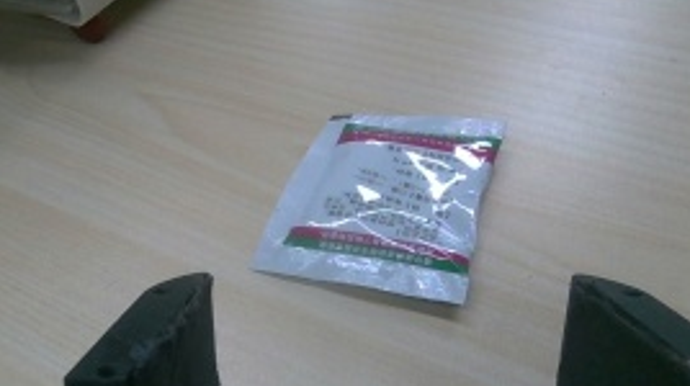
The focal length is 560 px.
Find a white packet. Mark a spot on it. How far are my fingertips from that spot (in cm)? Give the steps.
Where the fingertips would meet: pixel (380, 302), depth ≈ 11.2 cm
White packet: pixel (372, 222), depth ≈ 17.9 cm
Forward = object depth − fingertip depth = 17.9 − 11.2 = 6.7 cm
Right of the fingertips ≈ 0.3 cm
Down from the fingertips ≈ -2.2 cm
Total distance = √(forward² + right² + down²) = √(6.7² + 0.3² + (-2.2)²) = 7.1 cm
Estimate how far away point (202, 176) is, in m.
0.212
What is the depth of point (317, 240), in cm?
18.0
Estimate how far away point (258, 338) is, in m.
0.166
